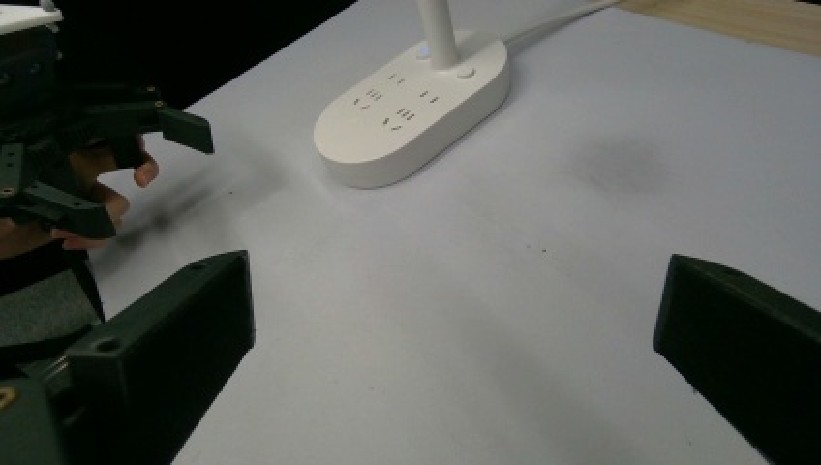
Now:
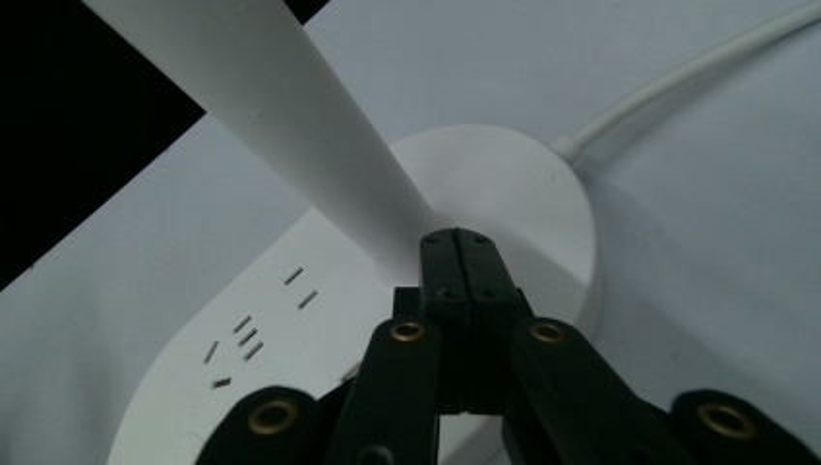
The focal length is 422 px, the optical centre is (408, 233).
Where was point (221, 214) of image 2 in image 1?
[321, 82]
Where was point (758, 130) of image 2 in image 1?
[566, 42]
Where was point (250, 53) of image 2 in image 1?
out of view
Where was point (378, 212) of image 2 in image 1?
[444, 31]
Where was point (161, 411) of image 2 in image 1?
[336, 119]
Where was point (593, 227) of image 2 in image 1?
[507, 52]
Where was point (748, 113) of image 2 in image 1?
[564, 37]
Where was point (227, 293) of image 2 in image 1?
[358, 85]
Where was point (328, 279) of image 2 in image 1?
[409, 75]
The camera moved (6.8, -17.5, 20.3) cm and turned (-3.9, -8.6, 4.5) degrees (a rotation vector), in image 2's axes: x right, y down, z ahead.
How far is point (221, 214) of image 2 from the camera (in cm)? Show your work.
Match in image 1: (321, 82)
Lens distortion: small
Without the rotation = (321, 82) rotated by (3.9, 8.6, -4.5) degrees = (371, 57)
Shift in y = 57 - 214 = -157 px
Pixels from centre = 57 - 233 = -176 px
Depth = (focal length × move down - pixels from centre × move ahead) / shift = (422 × (-17.5) - (-176) × 20.3) / (-157) = (-7385 - (-3572.8)) / (-157) = -3812.2 / (-157) = 24.3 cm
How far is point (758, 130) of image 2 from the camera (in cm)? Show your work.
Match in image 1: (566, 42)
Lens distortion: small
Without the rotation = (566, 42) rotated by (3.9, 8.6, -4.5) degrees = (632, -25)
Shift in y = -25 - 130 = -155 px
Pixels from centre = -25 - 233 = -258 px
Depth = (focal length × move down - pixels from centre × move ahead) / shift = (422 × (-17.5) - (-258) × 20.3) / (-155) = (-7385 - (-5237.4)) / (-155) = -2147.6 / (-155) = 13.9 cm
